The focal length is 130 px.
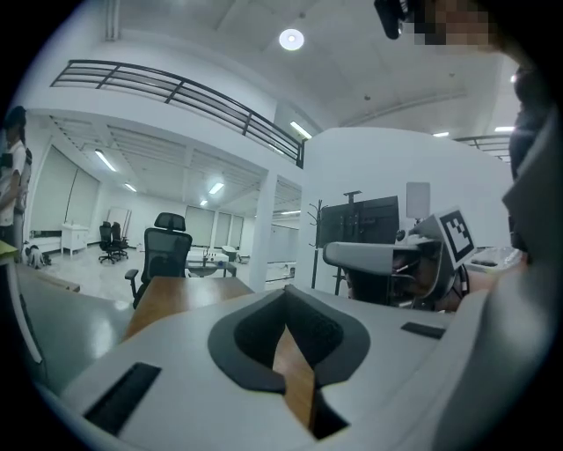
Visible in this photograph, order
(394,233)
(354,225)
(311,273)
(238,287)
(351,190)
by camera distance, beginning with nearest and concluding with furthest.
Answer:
(238,287), (394,233), (354,225), (351,190), (311,273)

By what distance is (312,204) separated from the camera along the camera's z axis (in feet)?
8.89

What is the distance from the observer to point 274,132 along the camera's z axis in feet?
8.76

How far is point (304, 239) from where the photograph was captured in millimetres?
2743

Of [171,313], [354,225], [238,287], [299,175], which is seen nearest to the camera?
[171,313]

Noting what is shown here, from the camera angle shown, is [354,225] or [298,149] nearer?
[354,225]

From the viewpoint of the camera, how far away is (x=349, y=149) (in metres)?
2.21

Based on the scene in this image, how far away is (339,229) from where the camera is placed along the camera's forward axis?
187.8 centimetres

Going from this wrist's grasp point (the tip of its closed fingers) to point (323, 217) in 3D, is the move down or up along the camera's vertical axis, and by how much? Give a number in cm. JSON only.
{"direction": "up", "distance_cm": 17.6}

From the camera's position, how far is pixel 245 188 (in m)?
3.93

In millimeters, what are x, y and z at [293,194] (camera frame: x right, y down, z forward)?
(349, -986, 4251)

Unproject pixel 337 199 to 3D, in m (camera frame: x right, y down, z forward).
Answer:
(0.997, -0.455, 2.299)

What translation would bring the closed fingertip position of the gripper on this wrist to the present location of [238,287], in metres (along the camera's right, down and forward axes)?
(-0.288, 0.351, 0.671)

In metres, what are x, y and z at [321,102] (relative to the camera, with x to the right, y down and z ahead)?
(1.479, -4.648, 3.900)

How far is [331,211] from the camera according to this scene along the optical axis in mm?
2048

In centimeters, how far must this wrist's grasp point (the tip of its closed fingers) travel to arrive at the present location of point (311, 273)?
255.2

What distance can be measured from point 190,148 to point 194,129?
0.50 meters

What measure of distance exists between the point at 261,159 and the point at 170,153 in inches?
78.72

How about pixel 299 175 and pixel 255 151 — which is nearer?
pixel 255 151

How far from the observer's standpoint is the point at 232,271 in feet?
6.51

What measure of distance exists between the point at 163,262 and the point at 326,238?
2163 millimetres

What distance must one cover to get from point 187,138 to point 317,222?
232.1 centimetres

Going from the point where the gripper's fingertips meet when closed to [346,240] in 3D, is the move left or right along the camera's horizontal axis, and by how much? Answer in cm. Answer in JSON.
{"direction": "right", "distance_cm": 86.0}

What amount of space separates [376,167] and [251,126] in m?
2.48

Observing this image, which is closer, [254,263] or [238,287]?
[238,287]

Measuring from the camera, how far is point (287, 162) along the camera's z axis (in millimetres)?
2711

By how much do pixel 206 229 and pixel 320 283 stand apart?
536.1 centimetres
